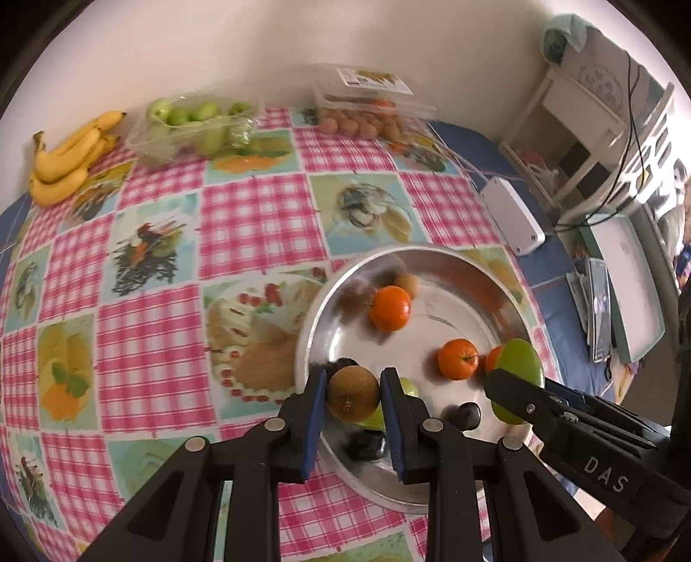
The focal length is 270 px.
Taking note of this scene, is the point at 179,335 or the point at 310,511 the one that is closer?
the point at 310,511

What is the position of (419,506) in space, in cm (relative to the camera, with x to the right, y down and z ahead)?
(5.0, 14.5, 14.6)

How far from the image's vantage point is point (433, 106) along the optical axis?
29.2 centimetres

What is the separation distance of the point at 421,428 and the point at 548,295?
351 mm

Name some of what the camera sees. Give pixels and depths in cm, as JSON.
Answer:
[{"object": "green mango", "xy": [521, 359], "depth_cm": 13.7}, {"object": "small tan fruit", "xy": [407, 281], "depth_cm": 23.0}, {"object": "brown kiwi", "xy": [352, 394], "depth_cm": 11.2}, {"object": "metal bowl", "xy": [458, 264], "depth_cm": 24.5}]

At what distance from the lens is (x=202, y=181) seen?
0.826 feet

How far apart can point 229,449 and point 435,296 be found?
22.8 centimetres

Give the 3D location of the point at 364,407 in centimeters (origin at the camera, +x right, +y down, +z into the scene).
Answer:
(0.7, 4.6, 11.3)

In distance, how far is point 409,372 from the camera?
0.723ft

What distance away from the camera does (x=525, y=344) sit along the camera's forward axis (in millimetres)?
143

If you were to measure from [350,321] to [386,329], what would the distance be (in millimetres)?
32

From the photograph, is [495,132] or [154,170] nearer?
[154,170]

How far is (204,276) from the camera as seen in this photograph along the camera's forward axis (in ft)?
0.699

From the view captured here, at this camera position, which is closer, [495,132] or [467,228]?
[467,228]

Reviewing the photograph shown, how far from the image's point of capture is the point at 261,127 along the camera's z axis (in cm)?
31.8

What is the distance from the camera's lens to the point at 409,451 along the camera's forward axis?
70mm

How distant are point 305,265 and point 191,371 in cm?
13.8

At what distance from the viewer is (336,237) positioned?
25.9 cm
